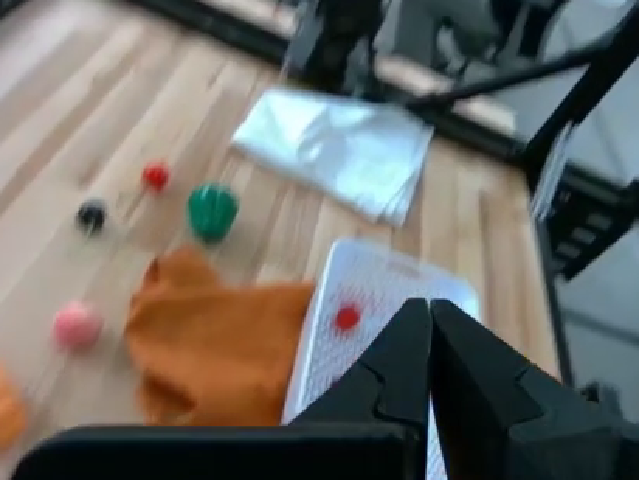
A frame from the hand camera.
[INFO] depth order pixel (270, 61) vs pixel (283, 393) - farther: pixel (270, 61)
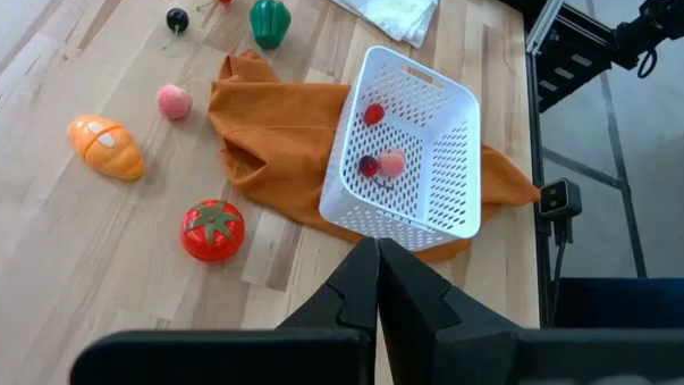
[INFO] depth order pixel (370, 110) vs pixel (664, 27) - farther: pixel (664, 27)
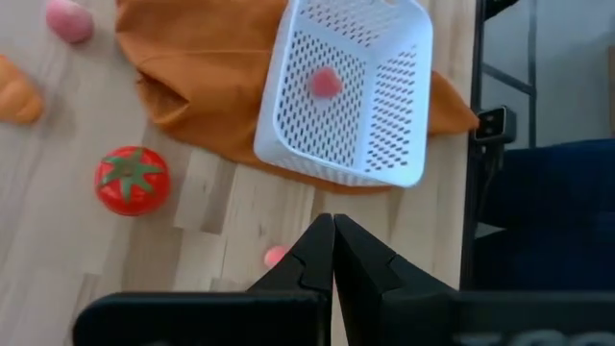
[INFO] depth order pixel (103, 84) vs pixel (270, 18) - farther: pixel (270, 18)
